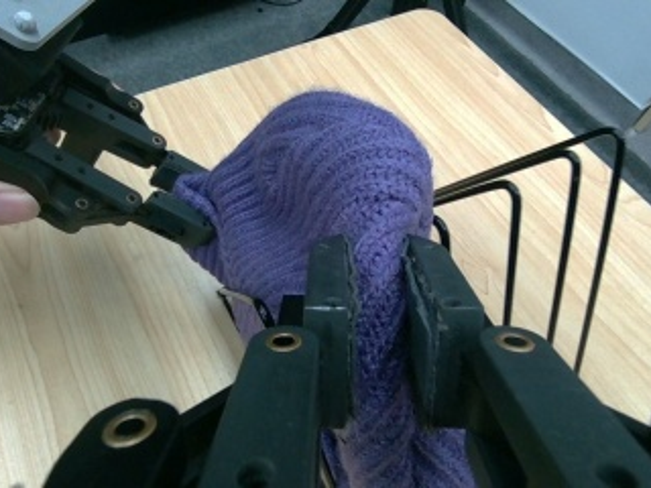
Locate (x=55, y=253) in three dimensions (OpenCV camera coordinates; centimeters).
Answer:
(-19.6, 0.7, 32.5)

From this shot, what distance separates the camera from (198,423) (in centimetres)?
6.3

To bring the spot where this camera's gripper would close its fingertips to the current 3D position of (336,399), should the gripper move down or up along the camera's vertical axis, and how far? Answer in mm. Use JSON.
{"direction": "down", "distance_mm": 21}

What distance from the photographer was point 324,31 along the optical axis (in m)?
1.375

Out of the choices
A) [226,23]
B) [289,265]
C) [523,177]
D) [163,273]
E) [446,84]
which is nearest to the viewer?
[289,265]

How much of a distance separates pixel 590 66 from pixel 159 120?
1.345 m

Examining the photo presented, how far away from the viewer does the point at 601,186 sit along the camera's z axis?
384mm

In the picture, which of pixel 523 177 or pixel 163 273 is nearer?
pixel 163 273

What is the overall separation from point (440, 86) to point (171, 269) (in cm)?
30.8

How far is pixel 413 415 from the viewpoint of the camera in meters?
0.089

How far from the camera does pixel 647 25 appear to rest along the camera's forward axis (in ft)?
3.611

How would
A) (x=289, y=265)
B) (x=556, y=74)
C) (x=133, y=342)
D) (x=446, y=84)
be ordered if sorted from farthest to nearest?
(x=556, y=74) → (x=446, y=84) → (x=133, y=342) → (x=289, y=265)

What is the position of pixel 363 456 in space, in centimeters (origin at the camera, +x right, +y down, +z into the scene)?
(0.8, 4.4, 9.1)

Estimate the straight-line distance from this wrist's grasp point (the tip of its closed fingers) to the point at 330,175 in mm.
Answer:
32

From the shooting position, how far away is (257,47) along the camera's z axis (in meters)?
1.406

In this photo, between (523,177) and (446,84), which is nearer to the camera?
(523,177)

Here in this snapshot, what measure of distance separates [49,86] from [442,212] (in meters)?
0.276

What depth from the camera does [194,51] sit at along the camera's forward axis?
4.520 feet

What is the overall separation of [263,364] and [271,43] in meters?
1.514

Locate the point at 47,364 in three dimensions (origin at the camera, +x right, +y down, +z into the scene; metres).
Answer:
(-0.177, 0.077, 0.285)

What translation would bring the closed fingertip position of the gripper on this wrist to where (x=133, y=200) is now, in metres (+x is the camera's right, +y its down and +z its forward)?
(-0.100, -0.026, 0.092)

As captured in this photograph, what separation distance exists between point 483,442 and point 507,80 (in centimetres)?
46.0

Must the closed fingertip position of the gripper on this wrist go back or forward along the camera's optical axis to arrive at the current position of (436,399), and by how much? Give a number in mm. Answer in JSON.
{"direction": "back", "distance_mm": 35}

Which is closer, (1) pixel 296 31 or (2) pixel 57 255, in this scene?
(2) pixel 57 255

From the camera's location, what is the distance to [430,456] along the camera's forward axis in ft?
0.297

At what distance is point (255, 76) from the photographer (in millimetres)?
432
